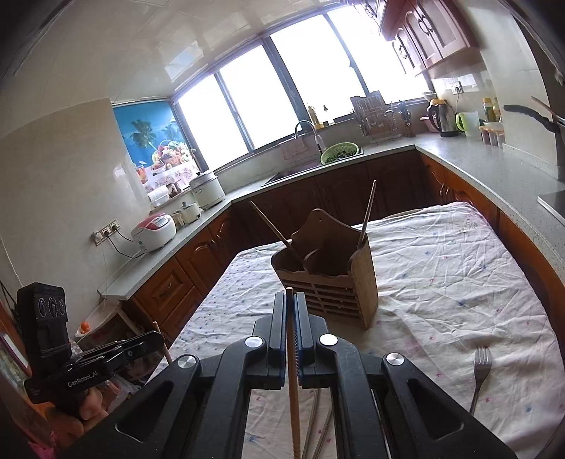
Input: Kindly provide the distance between the wooden slatted utensil holder near (330, 282) and the spot at (326, 342). Tell me briefly.
Output: About 0.231 m.
Input: Kindly provide the distance between the spot at (247, 266) and the spot at (124, 191). Tell me briefly.
Output: About 1.478 m.
Input: Kindly provide the distance between the spot at (324, 262) and the spot at (152, 351). Tell me briefly.
Output: About 0.263 m.
Input: Kindly provide the distance between the spot at (229, 126) and the spot at (456, 215). Tell me briefly.
Output: About 2.368 m.
Input: What's the camera depth reading for the spot at (124, 191)? Tell me briefly.
Output: It's about 1.386 m away.
Input: Estimate depth: the wooden slatted utensil holder near (330, 282). Tell me briefly.
Output: It's about 0.303 m away.
Input: Checking: how far is the spot at (326, 342) from my camera right now? Tell me briefly.
Output: Roughly 0.078 m.
